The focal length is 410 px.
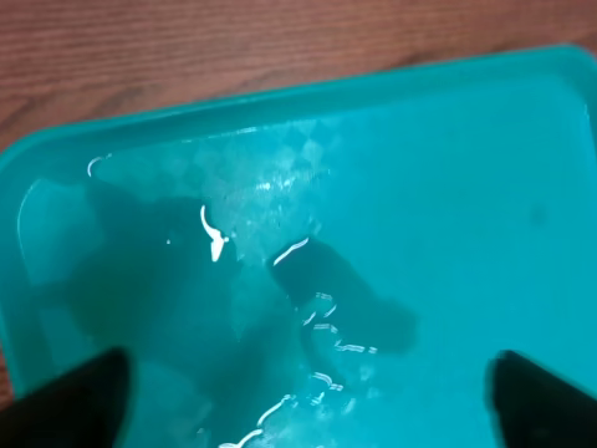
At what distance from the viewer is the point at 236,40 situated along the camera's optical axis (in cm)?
23.8

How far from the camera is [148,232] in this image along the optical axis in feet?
0.738

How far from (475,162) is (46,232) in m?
0.264

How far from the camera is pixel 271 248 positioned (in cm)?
24.1

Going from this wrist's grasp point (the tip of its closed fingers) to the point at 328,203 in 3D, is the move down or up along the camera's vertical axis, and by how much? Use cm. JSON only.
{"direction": "up", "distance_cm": 4.7}

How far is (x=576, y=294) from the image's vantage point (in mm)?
294

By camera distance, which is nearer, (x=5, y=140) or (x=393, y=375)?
(x=5, y=140)

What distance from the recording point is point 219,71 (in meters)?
0.236

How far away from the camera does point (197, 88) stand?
23.3cm

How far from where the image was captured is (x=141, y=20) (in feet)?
0.743

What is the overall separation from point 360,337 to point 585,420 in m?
0.195

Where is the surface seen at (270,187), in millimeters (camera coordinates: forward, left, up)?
(241, 16, 22)

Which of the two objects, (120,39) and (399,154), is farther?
(399,154)

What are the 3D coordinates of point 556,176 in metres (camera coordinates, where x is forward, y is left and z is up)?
(0.290, -0.191, 0.035)

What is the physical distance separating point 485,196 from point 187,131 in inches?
7.89

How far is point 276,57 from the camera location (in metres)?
0.244

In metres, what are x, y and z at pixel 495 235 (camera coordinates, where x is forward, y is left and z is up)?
(0.277, -0.138, -0.008)

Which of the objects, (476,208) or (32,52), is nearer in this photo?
(32,52)

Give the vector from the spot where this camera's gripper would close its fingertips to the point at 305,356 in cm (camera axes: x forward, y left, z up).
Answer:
(15.0, -0.2, -4.6)

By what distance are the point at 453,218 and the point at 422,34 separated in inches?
4.93

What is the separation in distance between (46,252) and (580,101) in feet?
1.208

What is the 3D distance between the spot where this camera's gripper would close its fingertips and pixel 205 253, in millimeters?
149

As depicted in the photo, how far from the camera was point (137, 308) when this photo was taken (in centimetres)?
22.3

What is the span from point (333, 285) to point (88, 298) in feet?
0.450

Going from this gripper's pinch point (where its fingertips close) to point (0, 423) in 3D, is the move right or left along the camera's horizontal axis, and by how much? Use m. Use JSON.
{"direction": "left", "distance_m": 0.047}
